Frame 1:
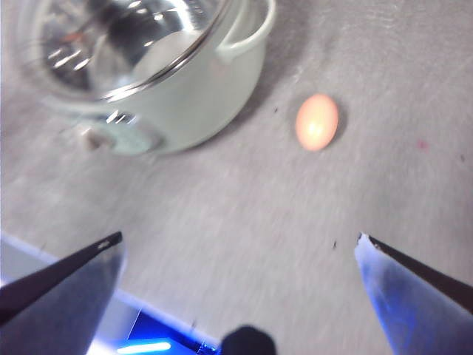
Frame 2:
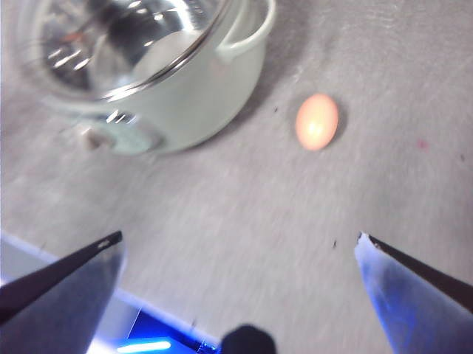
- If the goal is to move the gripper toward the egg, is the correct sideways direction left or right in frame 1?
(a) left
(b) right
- (b) right
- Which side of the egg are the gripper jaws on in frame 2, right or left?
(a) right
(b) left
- (b) left
